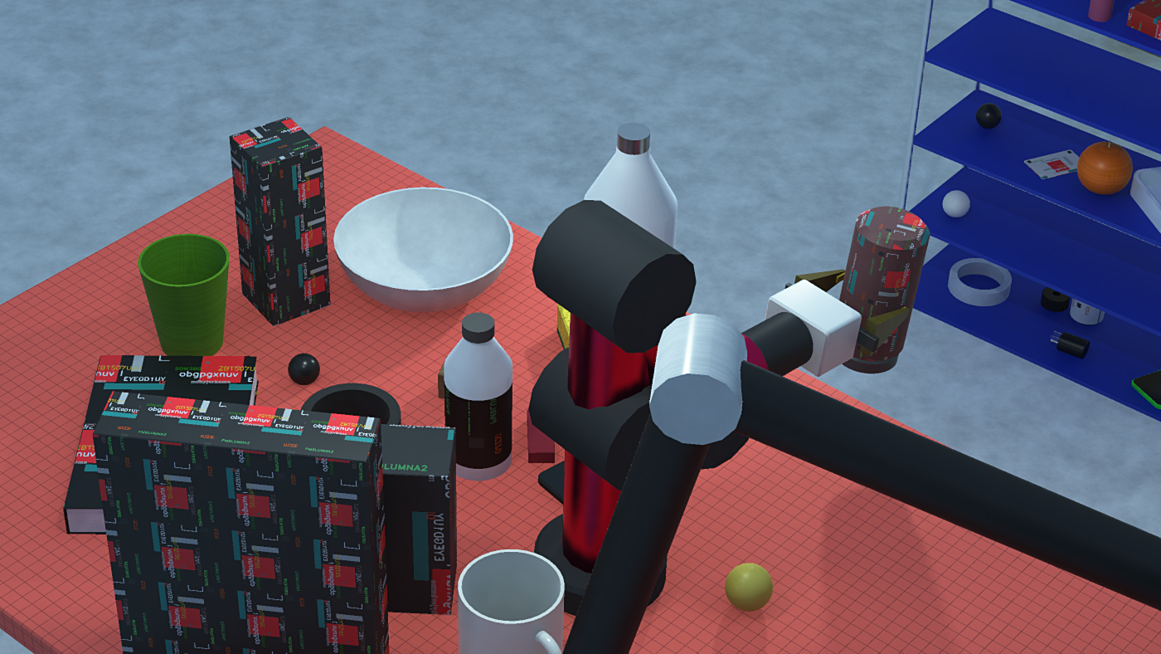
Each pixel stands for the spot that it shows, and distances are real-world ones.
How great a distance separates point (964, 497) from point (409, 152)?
2555 millimetres

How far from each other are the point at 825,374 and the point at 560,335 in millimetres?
1240

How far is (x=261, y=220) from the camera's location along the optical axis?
2.241 metres

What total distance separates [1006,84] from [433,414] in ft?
4.646

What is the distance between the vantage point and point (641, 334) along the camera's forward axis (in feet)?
5.933

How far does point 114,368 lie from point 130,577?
405 mm

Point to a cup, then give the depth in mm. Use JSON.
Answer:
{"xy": [187, 292], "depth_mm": 2198}

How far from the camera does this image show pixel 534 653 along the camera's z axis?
1.855 m

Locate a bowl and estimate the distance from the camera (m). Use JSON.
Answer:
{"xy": [423, 247], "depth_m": 2.415}

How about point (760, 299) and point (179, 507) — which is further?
point (760, 299)

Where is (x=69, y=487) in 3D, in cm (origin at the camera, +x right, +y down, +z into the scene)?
(-47.0, 14.8, 206.2)

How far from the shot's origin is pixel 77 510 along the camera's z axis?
2044 mm

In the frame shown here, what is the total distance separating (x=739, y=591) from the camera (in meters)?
1.976

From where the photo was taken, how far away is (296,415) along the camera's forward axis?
1.777m

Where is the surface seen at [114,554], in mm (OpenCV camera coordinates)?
(-380, 186, 1830)

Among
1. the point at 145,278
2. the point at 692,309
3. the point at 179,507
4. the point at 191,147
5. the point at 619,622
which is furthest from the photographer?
the point at 191,147

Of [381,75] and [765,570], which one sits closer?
[765,570]

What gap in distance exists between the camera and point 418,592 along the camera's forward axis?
77.62 inches

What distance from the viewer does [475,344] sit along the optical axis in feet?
6.745
